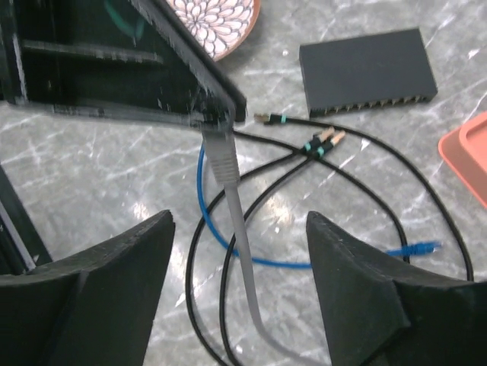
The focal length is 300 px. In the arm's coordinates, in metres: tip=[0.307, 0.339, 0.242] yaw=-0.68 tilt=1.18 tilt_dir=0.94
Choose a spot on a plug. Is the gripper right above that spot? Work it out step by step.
Plug: at (218, 155)
Where the gripper would land: (269, 252)
Gap right in the image ≈ -0.007 m
Gap up in the image ≈ 0.026 m
Image right, in the arm's axes = (cos(yaw), sin(yaw)) = (cos(-0.68), sin(-0.68)) = (0.778, -0.629)
Image up, in the arm's axes = (-sin(yaw), cos(yaw)) = (0.629, 0.778)
Move = gap right * image right + gap up * image up = -0.007 * (0.778, -0.629) + 0.026 * (0.629, 0.778) = (0.011, 0.025) m
Goal = tip + move = (0.307, 0.339) + (0.011, 0.025) = (0.318, 0.364) m
Length of the move = sqrt(0.011^2 + 0.025^2) = 0.027 m
Lined up (within 0.02 m)? 0.027 >= 0.02, so no
